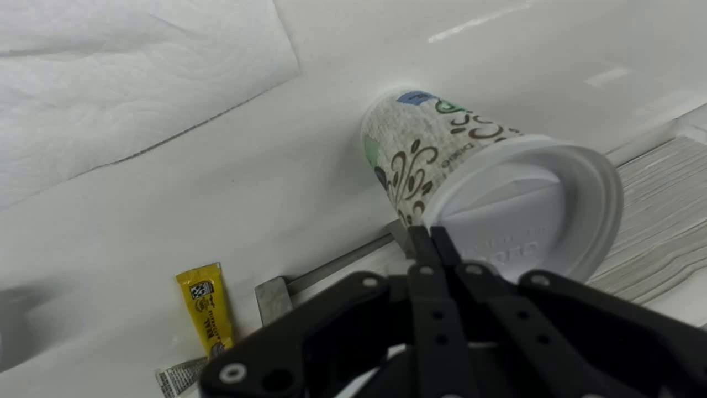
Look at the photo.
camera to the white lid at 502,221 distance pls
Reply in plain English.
Along the camera's viewing axis, the white lid at 502,221 is 18.4 cm out.
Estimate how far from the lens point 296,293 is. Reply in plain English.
The range from the camera to point 296,293 is 31.0 cm.
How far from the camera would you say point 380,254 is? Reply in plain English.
Along the camera's viewing axis, point 380,254 is 32.3 cm out.
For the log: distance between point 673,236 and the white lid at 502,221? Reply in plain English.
The Euclidean distance from point 673,236 to the white lid at 502,221 measures 22.8 cm.
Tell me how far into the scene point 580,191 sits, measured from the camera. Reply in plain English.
The z-distance from the camera to point 580,191 is 18.5 cm.
